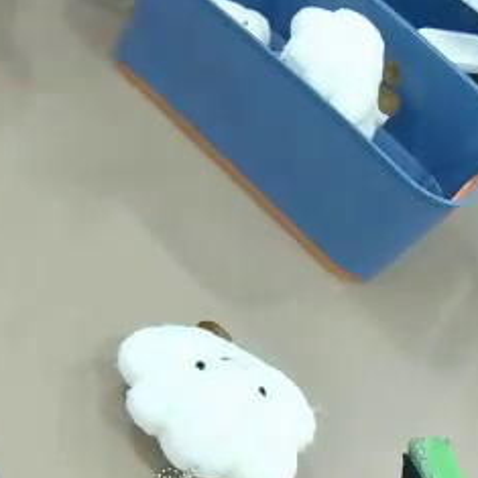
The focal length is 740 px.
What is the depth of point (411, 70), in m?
0.583
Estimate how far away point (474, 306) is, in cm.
54.3
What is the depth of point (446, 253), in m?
0.567
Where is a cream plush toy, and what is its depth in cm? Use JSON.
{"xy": [216, 407], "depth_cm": 32.6}
